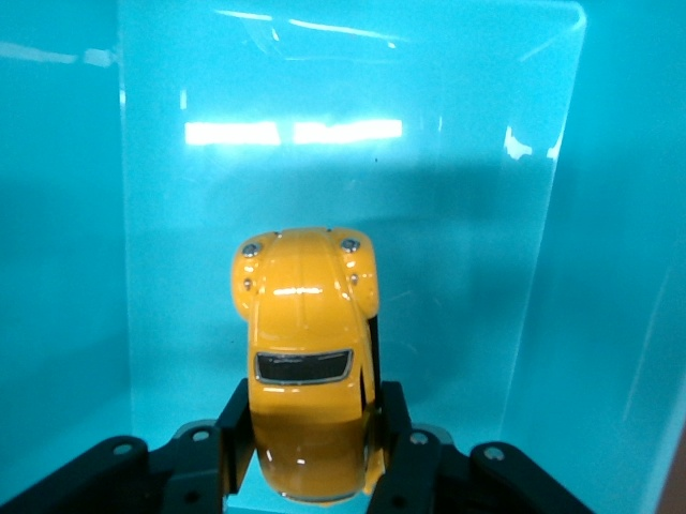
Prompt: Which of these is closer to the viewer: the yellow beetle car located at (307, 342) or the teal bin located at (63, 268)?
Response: The yellow beetle car

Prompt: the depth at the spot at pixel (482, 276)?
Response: 21.9 centimetres

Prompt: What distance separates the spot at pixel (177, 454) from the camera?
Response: 11.0 centimetres

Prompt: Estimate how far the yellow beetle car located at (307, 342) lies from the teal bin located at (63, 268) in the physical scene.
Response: 13.0 centimetres

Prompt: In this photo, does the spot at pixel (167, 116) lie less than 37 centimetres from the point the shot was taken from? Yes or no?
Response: Yes

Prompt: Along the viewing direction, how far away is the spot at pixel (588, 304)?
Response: 17.6 centimetres

